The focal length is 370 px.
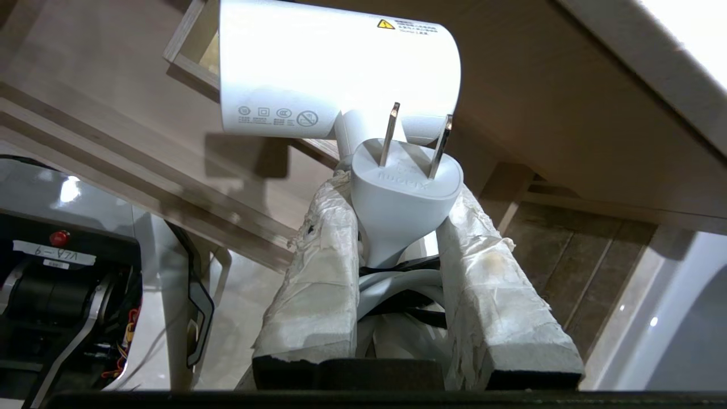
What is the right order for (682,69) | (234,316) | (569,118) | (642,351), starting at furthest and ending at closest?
(234,316)
(642,351)
(569,118)
(682,69)

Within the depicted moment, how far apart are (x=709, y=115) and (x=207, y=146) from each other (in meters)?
0.631

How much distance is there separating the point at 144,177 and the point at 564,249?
2.372 feet

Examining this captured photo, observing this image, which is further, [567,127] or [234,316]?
[234,316]

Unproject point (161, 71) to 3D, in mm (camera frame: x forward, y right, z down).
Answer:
(585, -335, -216)

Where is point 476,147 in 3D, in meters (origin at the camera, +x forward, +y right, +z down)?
(0.762, 0.227, -0.118)

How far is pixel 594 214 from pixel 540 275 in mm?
144

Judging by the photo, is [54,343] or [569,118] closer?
[569,118]

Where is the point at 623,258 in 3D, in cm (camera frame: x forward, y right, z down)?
(56.8, 40.0, 8.4)

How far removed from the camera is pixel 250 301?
999mm

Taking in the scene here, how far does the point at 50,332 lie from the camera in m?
0.725

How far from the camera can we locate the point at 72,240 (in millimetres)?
659

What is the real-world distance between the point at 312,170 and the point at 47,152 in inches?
14.73

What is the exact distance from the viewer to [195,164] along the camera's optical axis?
2.017 feet

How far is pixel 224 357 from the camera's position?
1.016 metres

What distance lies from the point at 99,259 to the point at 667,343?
978mm

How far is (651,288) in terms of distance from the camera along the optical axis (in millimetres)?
542

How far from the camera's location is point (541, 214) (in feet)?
2.452

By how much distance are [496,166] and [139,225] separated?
716 mm

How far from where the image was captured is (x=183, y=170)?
0.611 meters

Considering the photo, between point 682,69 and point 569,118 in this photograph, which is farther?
point 569,118

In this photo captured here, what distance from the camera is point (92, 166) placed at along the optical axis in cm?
49.0

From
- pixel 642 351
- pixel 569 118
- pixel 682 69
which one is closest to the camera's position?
pixel 682 69
